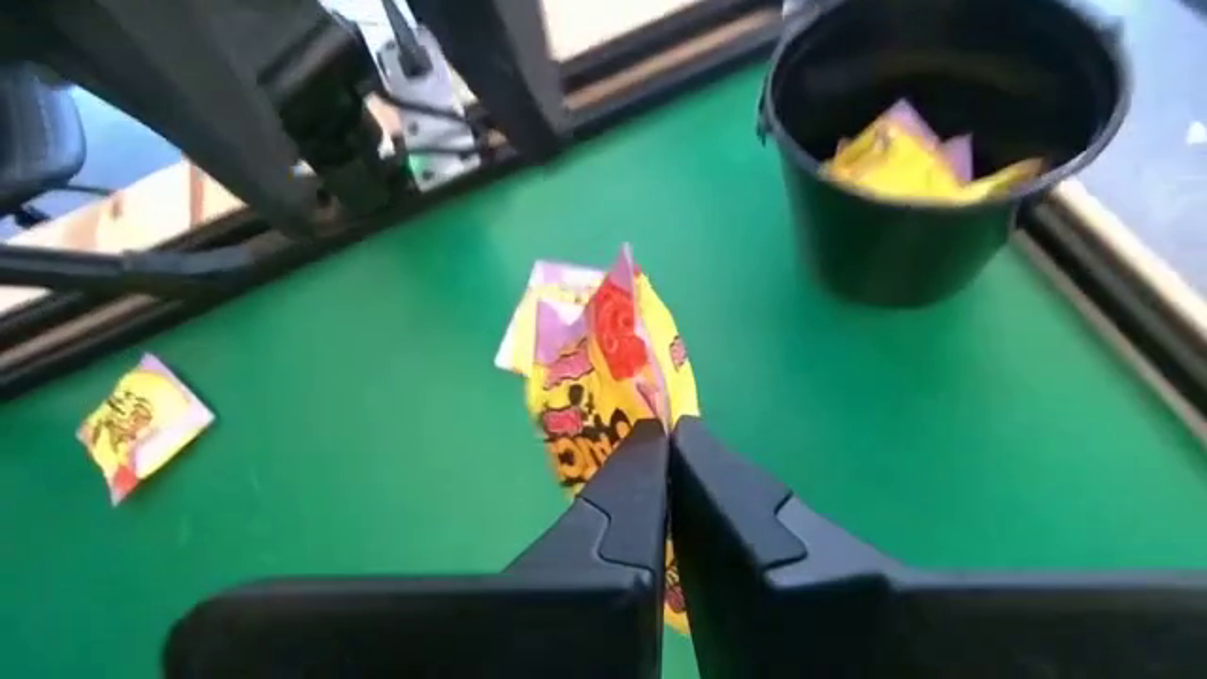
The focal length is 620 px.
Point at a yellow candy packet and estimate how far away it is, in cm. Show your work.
Position in the image: (148, 421)
Endpoints: (100, 466), (182, 383)
Size in pixels = √((182 - 100)² + (466 - 383)²) = 117 px
Real size ≈ 7.4 cm
Depth = focal length · real size / size in pixels = 620 · 7.4 / 117 = 39.2 cm
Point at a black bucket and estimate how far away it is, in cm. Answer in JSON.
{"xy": [1008, 66], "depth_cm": 31.0}
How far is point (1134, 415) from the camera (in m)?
0.30
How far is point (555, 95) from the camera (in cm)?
10.9
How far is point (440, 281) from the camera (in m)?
0.43
